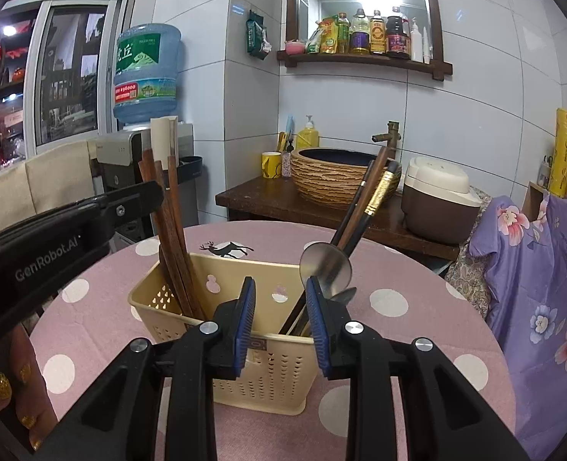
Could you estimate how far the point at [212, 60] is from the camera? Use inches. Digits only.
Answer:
25.7
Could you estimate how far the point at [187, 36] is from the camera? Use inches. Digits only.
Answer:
25.1
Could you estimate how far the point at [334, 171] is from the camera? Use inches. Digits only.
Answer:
24.3
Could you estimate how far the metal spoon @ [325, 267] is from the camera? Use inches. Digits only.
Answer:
5.5
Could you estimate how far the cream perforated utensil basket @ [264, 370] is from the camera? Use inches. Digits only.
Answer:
5.8
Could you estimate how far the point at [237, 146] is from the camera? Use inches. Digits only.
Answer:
33.4
